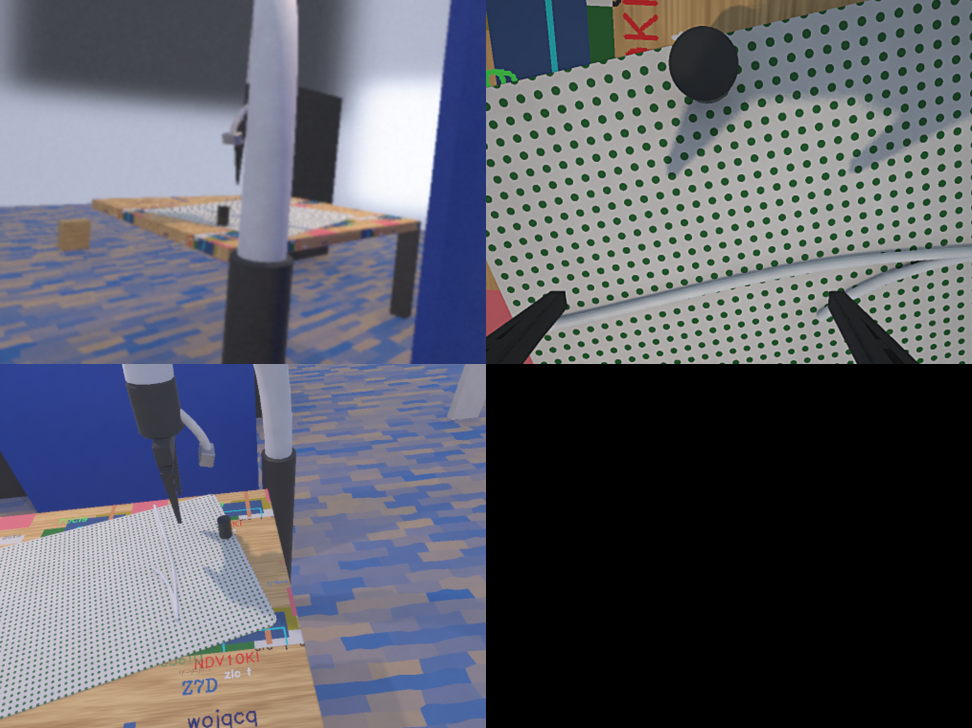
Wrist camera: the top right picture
farther one between the cylinder at (703, 64) and the spot at pixel (952, 271): spot at pixel (952, 271)
farther one between the spot at pixel (575, 30) and the spot at pixel (594, 300): spot at pixel (594, 300)
farther one between the spot at pixel (530, 134) and the spot at pixel (644, 348): spot at pixel (644, 348)
the spot at pixel (695, 9) distance from lens (centimetres): 16.0
